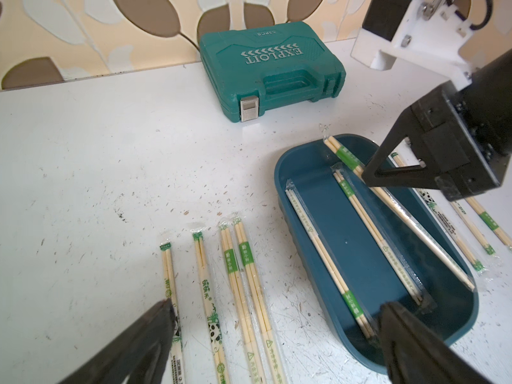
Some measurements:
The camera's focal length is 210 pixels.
Toward the green tool case at (271, 67), the smooth plastic tray at (303, 164) must move in the image in this vertical direction: up.
Horizontal side of the green tool case at (271, 67) where the fingertips appear: right
As viewed by the camera, the gripper fingers sit, relative to the smooth plastic tray at (303, 164), on the left.
